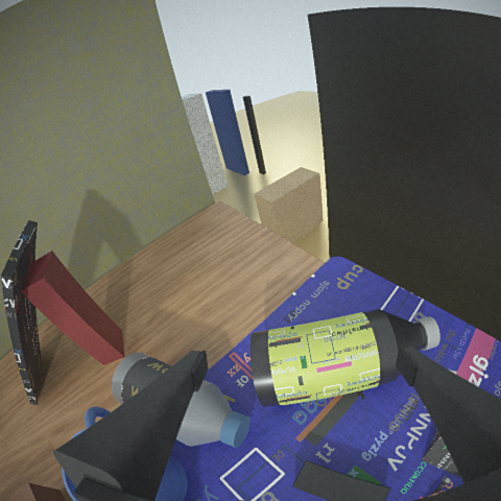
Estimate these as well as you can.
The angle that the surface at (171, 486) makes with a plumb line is 0°.
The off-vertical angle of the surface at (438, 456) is 46°.
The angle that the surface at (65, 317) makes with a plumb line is 0°.
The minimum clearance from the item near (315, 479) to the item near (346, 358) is 5.1 cm.
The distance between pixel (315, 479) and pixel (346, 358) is 10.5 cm.
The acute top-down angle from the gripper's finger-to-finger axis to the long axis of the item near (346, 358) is 6°.
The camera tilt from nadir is 49°.
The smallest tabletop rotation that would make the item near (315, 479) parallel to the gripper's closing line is 26°.
